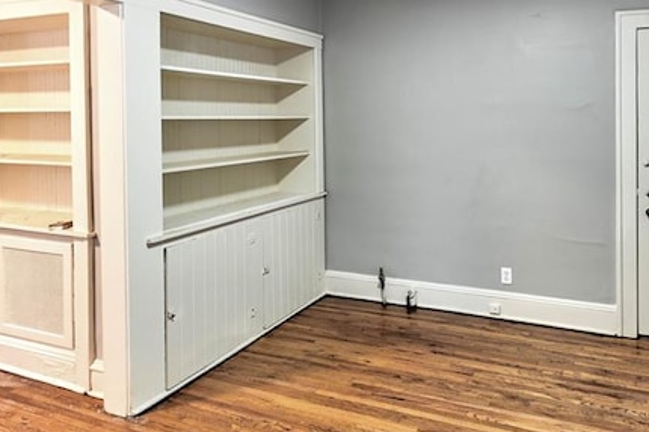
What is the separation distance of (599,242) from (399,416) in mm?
2124

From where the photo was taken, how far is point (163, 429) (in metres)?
2.99

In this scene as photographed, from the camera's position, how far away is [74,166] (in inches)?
129

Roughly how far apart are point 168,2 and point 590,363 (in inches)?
125

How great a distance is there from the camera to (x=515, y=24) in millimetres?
4529

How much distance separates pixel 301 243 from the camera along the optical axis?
4.86 meters

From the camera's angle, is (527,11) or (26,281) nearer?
(26,281)

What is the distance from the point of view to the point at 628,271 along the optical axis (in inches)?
174

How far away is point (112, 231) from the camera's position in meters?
3.04

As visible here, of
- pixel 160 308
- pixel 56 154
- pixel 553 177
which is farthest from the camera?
pixel 553 177

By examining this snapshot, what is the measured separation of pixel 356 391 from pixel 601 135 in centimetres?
241

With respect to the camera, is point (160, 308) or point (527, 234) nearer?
point (160, 308)

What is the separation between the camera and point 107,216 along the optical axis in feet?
9.96

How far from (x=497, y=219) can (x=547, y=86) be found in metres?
0.98

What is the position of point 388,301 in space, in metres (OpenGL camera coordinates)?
(0.50, -0.67, -5.10)

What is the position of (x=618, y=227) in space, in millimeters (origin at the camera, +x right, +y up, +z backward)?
(1937, -72, -4404)

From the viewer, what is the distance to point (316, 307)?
5.01 metres

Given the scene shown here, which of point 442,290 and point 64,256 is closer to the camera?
point 64,256

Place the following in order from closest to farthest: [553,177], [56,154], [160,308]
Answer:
1. [160,308]
2. [56,154]
3. [553,177]

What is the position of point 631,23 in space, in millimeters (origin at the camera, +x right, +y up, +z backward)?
(1960, 1237, -4233)

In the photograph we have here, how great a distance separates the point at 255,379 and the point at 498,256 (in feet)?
6.94

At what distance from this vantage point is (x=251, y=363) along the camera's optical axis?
3837mm

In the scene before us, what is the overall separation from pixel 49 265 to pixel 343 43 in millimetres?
2836
